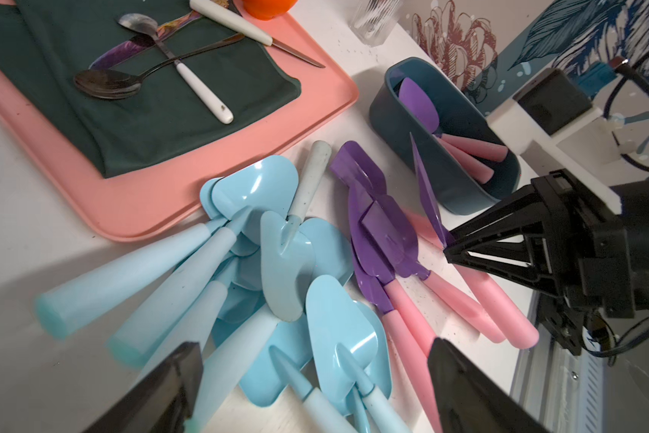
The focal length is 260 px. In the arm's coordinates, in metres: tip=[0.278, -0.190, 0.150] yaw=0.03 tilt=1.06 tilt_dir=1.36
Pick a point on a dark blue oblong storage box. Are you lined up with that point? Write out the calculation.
Dark blue oblong storage box: at (463, 195)
Where the gripper would land, going straight down: (261, 359)
Error right in the image ≈ 0.262 m
Error up in the image ≈ 0.185 m
Image right, in the arm's axes = (cos(yaw), sin(yaw)) = (cos(0.03), sin(0.03)) = (1.000, 0.030)
Image up, in the arm's axes = (-sin(yaw), cos(yaw)) = (-0.030, 1.000)
Move = error right × image right + error up × image up = 0.262 × (1.000, 0.030) + 0.185 × (-0.030, 1.000) = (0.256, 0.193) m
Goal = tip + move = (0.278, -0.190) + (0.256, 0.193) = (0.534, 0.003) m
Length of the move = √(0.256² + 0.193²) = 0.321 m
Lined up (within 0.02 m)? 0.321 ≥ 0.02, so no
